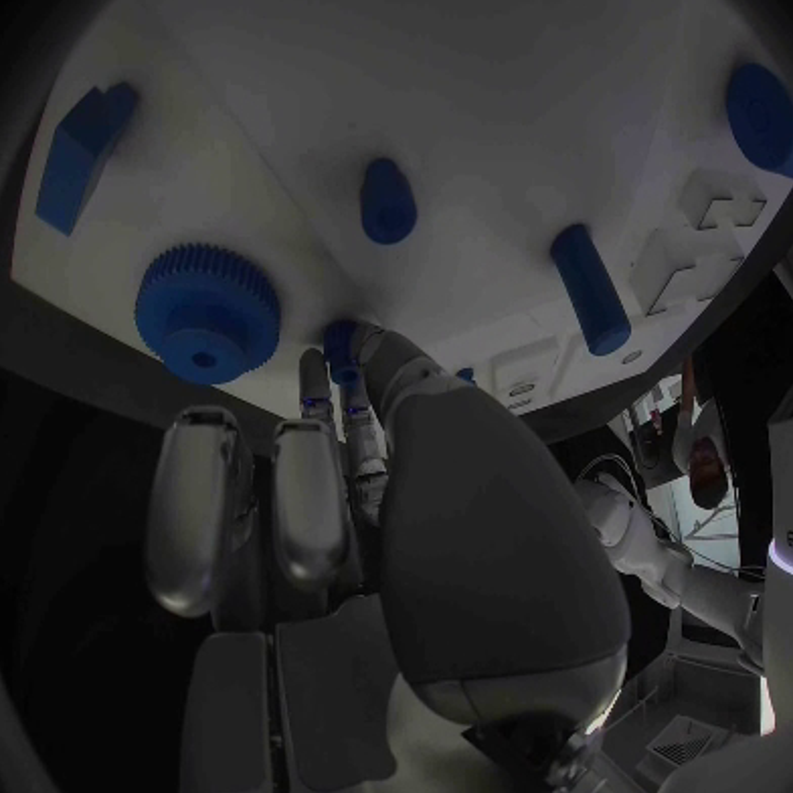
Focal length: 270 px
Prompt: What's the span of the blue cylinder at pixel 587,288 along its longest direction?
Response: Roughly 0.038m.

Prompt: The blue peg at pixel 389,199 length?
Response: Roughly 0.018m.

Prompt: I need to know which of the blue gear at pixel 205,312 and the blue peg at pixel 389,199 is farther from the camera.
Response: The blue gear.

